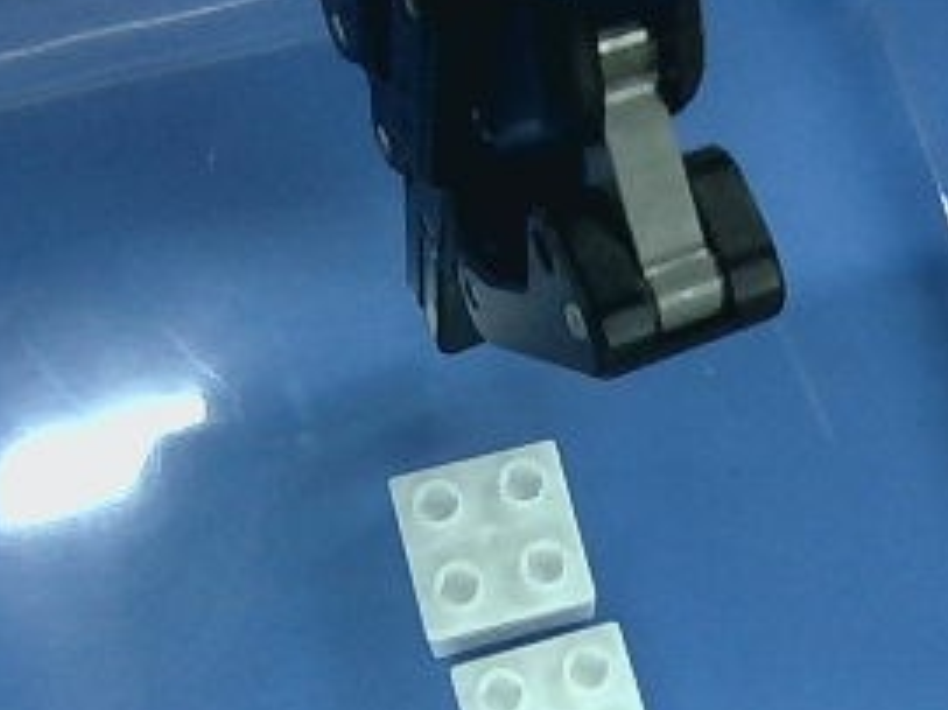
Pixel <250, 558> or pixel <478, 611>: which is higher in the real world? pixel <478, 611>
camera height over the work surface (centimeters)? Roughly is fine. ~32cm
